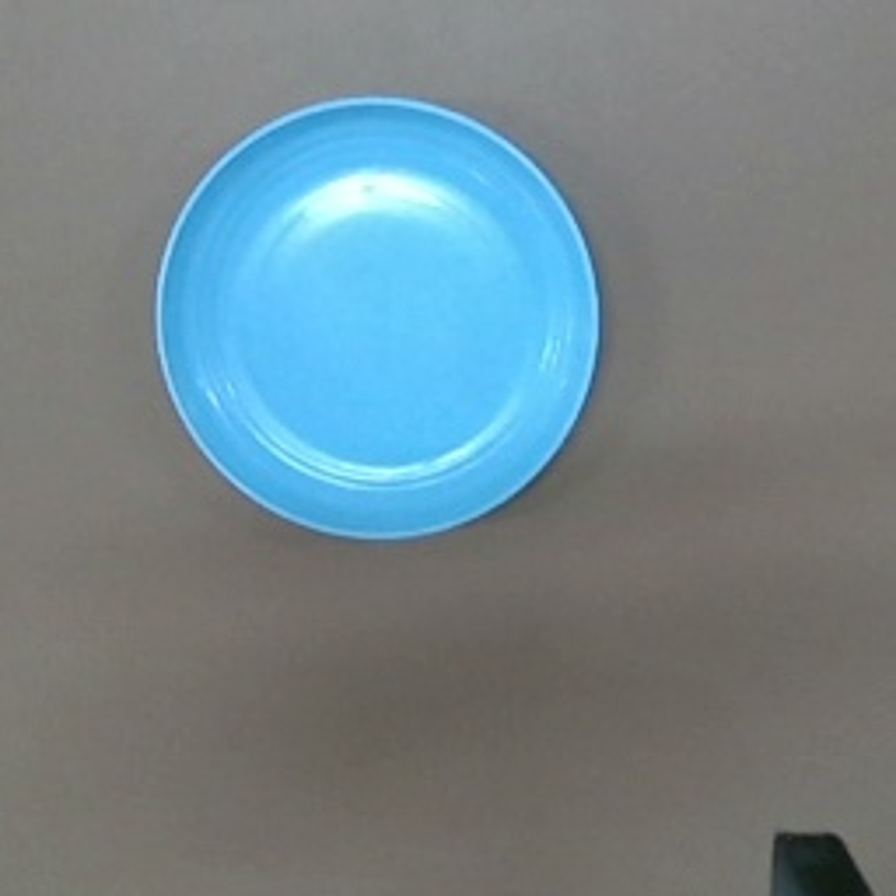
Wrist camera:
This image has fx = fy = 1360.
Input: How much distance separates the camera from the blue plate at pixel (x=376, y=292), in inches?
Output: Around 24.3 inches.
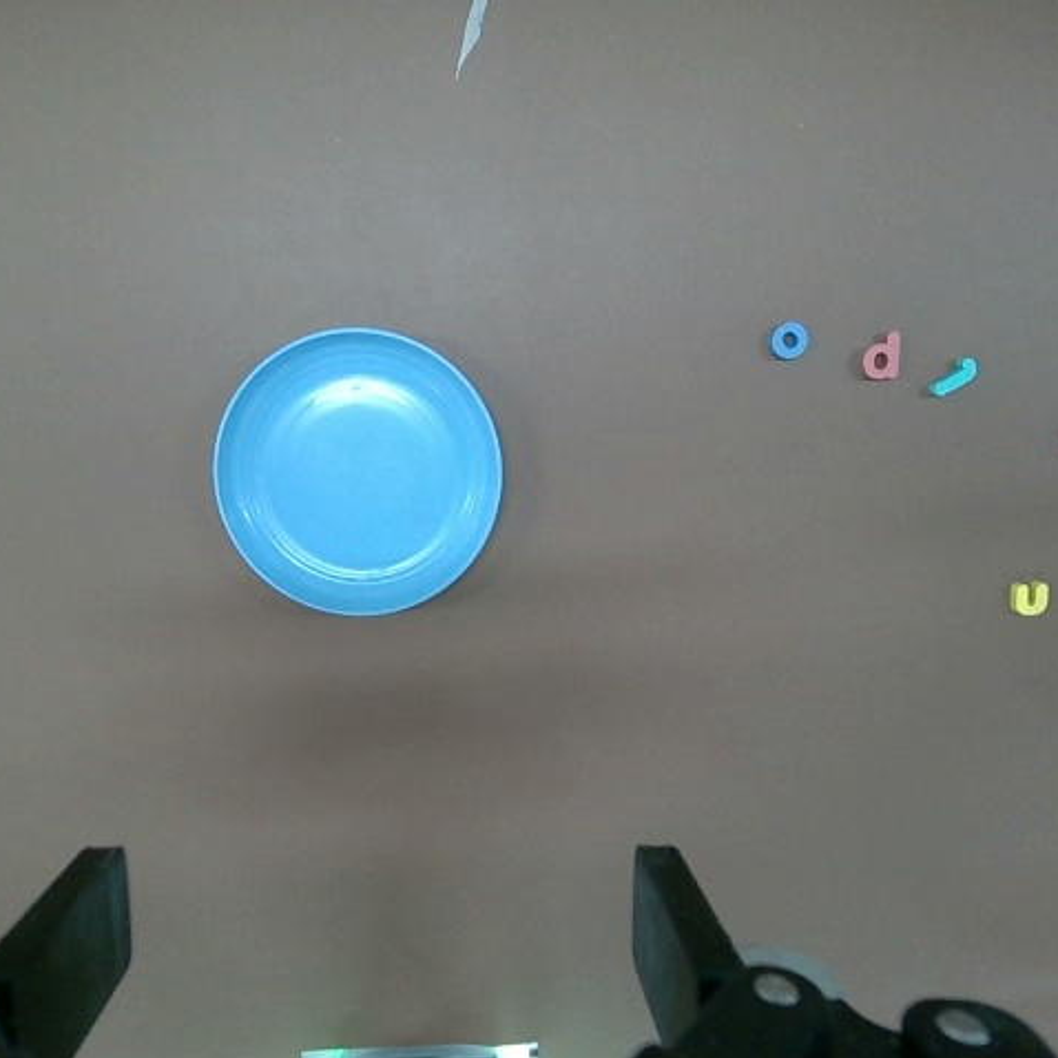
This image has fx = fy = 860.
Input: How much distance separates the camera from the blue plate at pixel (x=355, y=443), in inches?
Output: Around 23.6 inches.
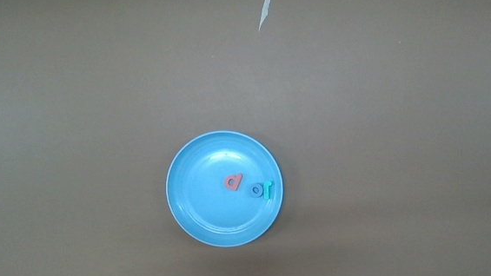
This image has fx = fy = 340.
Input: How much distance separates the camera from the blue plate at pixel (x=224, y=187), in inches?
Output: Around 22.9 inches.
